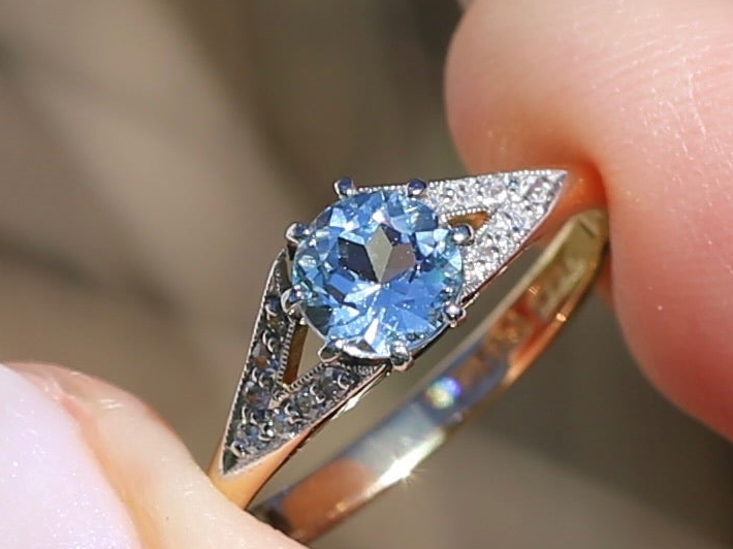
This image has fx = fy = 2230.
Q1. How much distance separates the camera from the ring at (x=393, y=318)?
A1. approximately 7.5 cm

